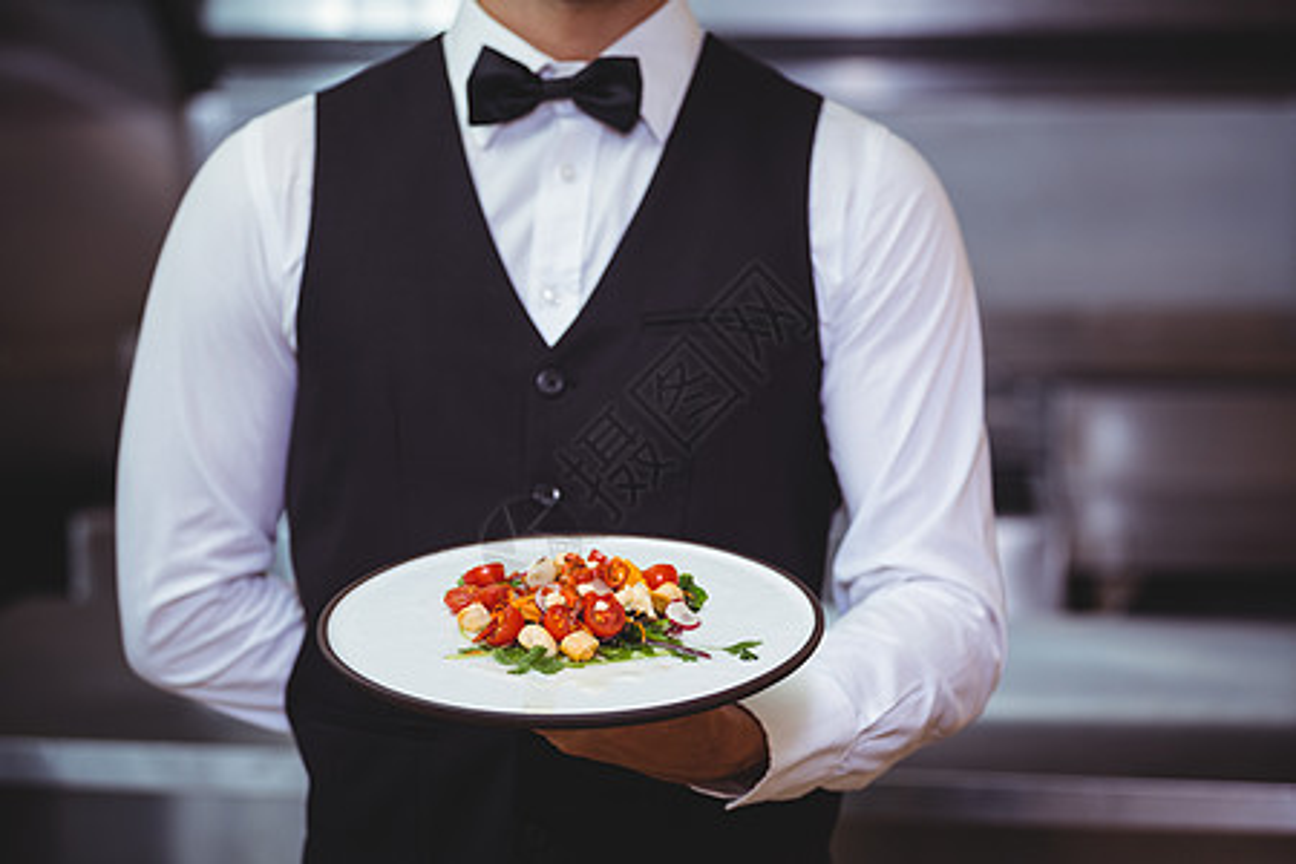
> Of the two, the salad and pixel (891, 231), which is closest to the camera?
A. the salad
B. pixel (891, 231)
A. the salad
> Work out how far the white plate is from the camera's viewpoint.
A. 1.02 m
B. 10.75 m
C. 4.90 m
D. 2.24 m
A. 1.02 m
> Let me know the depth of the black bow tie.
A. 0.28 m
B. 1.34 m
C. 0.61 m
B. 1.34 m
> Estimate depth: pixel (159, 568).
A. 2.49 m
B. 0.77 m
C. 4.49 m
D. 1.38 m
D. 1.38 m
